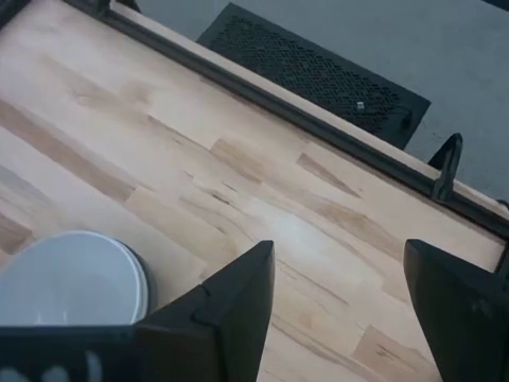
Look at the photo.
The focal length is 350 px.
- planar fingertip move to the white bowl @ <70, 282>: left 25.3 cm / down 15.3 cm
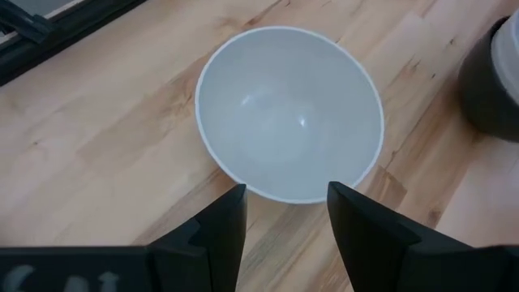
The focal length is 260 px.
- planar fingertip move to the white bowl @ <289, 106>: right 1.8 cm / up 0.3 cm
